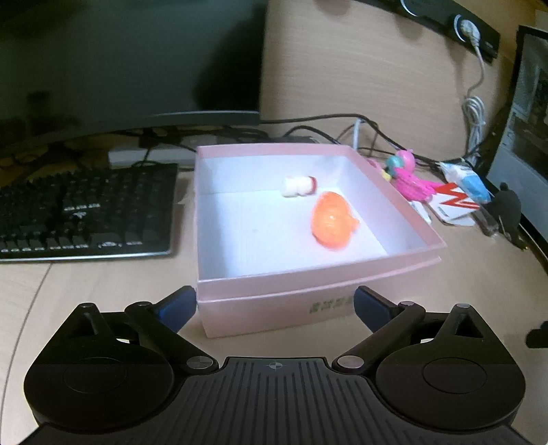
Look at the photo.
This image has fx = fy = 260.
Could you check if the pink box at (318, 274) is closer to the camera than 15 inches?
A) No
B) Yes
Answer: B
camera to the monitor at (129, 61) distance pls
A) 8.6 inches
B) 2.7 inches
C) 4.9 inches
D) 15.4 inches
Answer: A
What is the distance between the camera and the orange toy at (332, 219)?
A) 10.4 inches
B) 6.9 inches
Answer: A
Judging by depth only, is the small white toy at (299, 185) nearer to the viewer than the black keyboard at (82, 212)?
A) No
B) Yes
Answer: A
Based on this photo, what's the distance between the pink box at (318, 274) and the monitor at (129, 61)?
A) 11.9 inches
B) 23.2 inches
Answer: A
